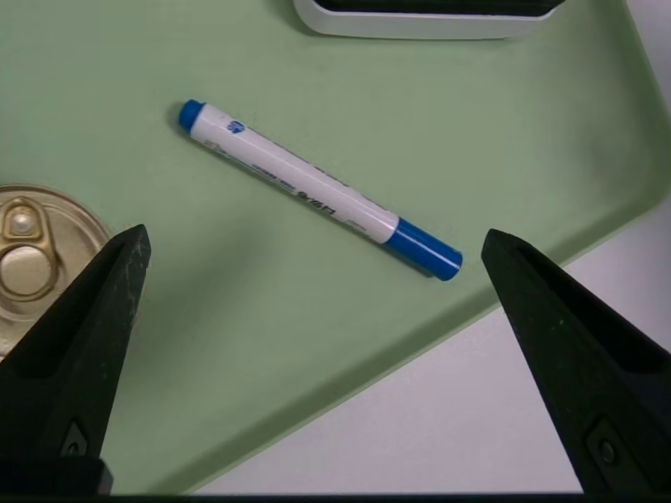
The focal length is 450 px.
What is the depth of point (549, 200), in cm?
23.9
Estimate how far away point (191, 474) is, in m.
0.200
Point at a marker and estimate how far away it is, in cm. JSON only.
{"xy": [308, 185], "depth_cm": 19.7}
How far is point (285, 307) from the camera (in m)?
0.210
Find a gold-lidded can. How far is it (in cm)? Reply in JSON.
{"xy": [10, 273], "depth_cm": 15.6}
